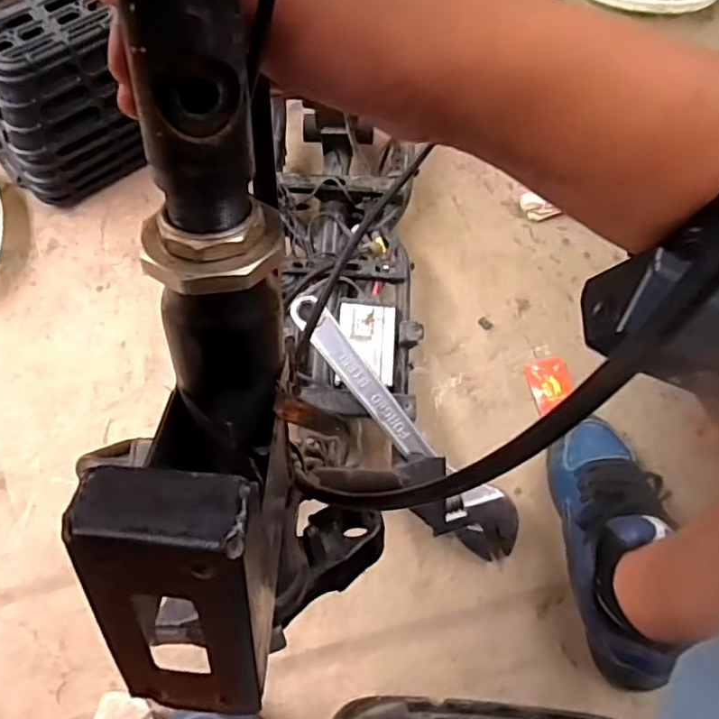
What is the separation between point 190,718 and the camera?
2.062 feet

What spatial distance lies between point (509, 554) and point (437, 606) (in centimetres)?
10.2

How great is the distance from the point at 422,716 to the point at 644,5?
3.945 feet

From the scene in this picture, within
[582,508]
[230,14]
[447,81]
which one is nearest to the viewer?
[230,14]

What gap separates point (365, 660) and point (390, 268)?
47.0cm

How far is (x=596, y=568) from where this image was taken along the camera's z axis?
0.627 meters

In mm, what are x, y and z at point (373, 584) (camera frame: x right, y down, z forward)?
(15, 257, 722)

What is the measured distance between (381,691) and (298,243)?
0.545 meters

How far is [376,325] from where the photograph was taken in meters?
0.755

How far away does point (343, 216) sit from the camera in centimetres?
83.6

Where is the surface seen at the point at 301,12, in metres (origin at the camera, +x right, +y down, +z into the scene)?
(-0.015, -0.090, 0.150)

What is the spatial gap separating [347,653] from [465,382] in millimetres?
351

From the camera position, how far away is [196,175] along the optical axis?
6.17 inches

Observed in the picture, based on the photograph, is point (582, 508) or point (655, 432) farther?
point (655, 432)

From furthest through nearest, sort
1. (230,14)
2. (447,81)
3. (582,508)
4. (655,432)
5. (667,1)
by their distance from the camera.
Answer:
1. (667,1)
2. (655,432)
3. (582,508)
4. (447,81)
5. (230,14)

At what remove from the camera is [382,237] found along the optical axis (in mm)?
816

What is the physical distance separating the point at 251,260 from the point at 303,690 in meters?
0.631

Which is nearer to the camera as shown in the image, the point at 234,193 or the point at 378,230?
the point at 234,193

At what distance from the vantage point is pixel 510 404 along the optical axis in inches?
31.92

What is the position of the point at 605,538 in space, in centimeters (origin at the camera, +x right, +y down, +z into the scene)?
(23.9, 17.2, 61.7)

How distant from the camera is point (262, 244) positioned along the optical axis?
0.597 ft

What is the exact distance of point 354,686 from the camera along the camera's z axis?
67.8 cm

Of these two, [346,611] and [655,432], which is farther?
[655,432]
